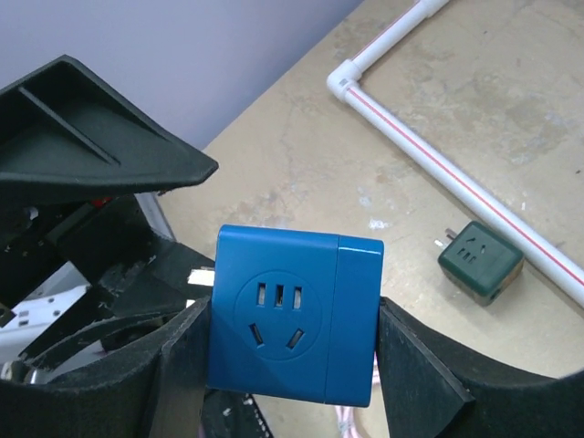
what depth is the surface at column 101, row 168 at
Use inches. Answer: 5.9 inches
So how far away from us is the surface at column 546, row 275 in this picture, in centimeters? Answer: 37.4 centimeters
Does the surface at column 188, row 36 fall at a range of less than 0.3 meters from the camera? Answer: no
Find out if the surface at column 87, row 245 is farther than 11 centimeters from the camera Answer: yes
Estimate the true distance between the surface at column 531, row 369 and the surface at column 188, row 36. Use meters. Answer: 0.593 meters
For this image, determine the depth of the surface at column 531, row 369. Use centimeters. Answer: 36.3 centimeters
